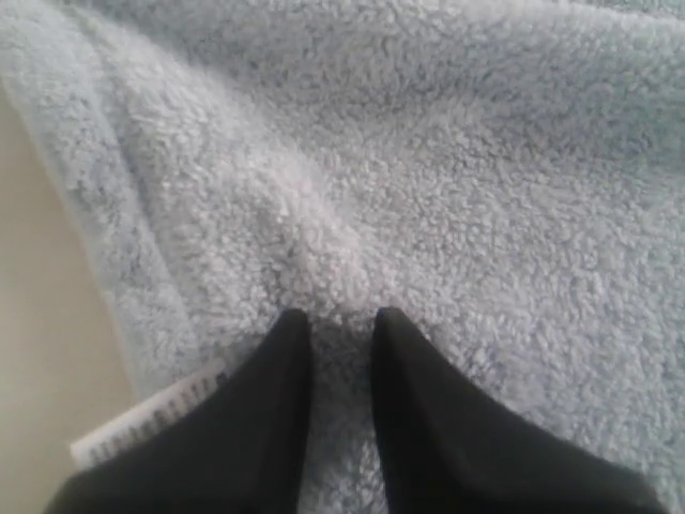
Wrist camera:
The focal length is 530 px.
Question: Which is at less depth: the surface at (618, 485) or the surface at (395, 159)?
Answer: The surface at (618, 485).

Question: I need to know if the surface at (329, 216) is closer than 0.33 metres to the camera.
Answer: Yep.

Question: Give me the depth of the surface at (182, 73).
Answer: 0.144 metres.

Question: If you stretched a string from the surface at (618, 485) straight to the surface at (146, 23), how long would it be?
Answer: 0.150 metres.

Question: What is the depth value of the surface at (146, 23)?
Answer: 0.147 metres.

Question: What depth does the camera see the surface at (339, 108) at?
Answer: 0.147 metres.

